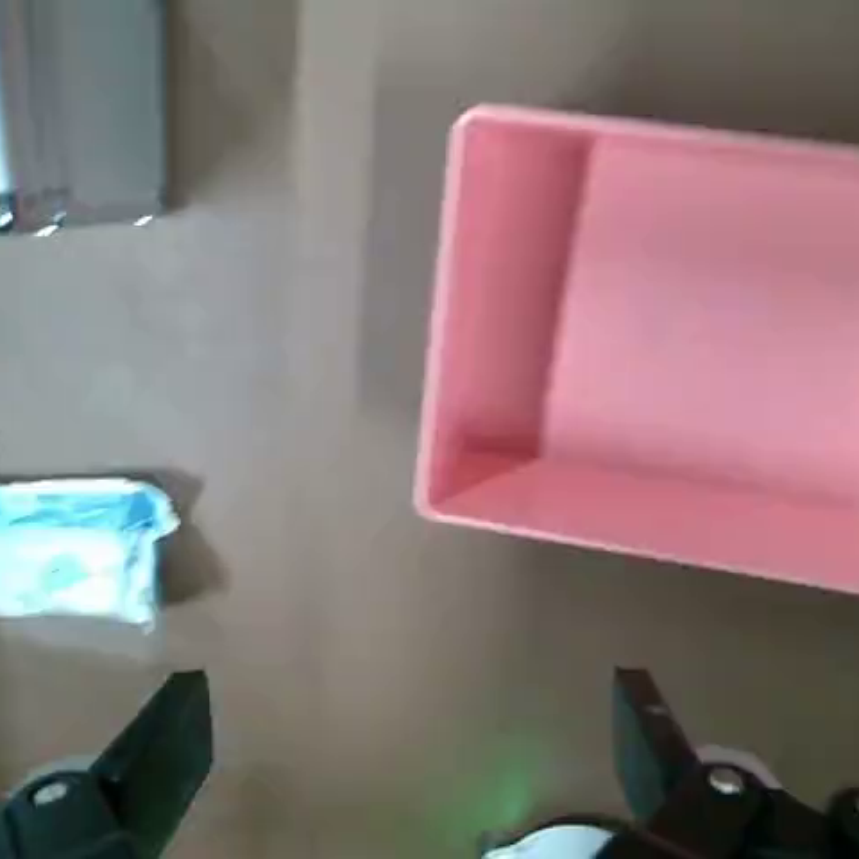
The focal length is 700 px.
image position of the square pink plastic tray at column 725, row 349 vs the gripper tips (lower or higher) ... higher
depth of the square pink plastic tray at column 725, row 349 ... 465 millimetres
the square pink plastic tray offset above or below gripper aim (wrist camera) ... up 74 millimetres
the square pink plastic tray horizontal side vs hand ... right
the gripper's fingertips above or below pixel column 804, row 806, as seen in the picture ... above
